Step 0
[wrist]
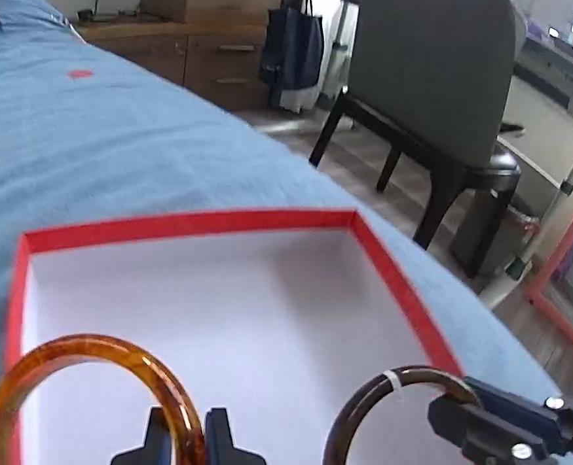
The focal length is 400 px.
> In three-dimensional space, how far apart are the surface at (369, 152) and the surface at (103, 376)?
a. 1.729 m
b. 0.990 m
a.
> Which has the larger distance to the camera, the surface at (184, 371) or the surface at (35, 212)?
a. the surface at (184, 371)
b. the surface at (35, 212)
b.
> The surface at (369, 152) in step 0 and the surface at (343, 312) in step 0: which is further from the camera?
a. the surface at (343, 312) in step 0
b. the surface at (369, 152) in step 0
b.
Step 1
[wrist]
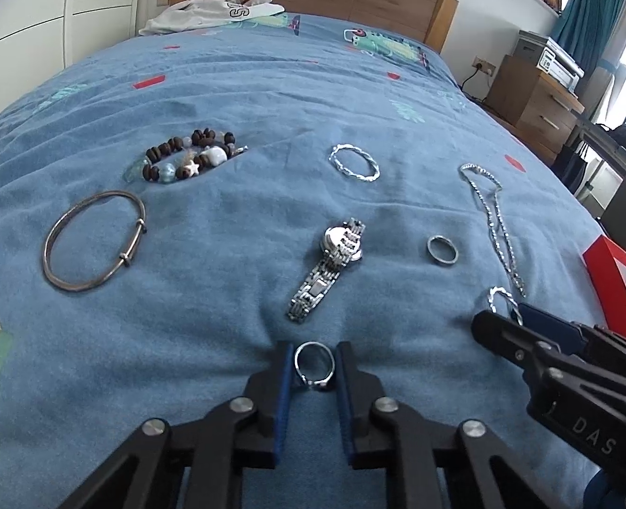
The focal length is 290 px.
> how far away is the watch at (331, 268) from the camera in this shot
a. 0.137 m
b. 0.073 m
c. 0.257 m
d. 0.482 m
a.
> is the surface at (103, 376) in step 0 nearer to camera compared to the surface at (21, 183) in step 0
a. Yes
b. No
a.
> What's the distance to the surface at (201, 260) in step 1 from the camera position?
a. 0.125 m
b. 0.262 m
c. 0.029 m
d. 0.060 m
a.
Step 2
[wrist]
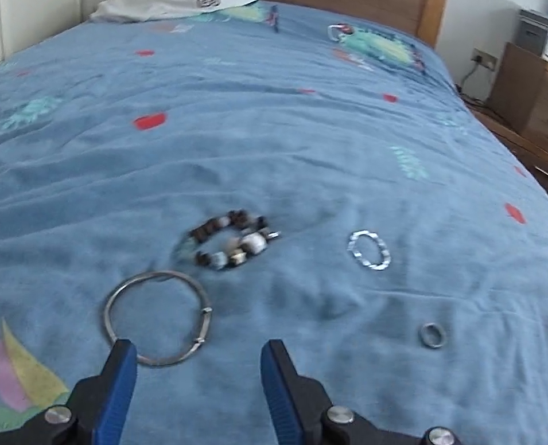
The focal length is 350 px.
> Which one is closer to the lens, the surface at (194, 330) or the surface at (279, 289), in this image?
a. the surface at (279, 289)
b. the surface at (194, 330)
b.
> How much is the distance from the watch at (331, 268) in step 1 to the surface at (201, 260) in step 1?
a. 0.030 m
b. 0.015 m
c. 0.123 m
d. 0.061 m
d.
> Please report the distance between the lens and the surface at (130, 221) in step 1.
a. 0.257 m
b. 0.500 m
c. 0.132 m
c.
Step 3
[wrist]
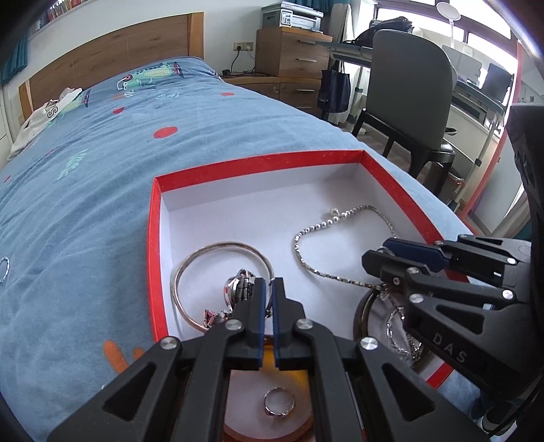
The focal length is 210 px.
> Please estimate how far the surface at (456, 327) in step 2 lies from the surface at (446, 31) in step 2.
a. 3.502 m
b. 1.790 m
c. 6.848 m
b.
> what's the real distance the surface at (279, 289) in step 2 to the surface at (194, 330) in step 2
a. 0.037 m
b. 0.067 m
b.
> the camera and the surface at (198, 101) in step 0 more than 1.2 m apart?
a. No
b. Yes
a.
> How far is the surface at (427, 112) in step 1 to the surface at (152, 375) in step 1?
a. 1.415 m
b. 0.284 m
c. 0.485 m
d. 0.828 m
c.
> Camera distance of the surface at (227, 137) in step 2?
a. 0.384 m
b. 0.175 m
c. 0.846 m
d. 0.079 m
a.
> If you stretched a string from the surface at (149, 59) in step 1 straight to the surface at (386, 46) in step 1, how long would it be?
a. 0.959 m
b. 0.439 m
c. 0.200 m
a.
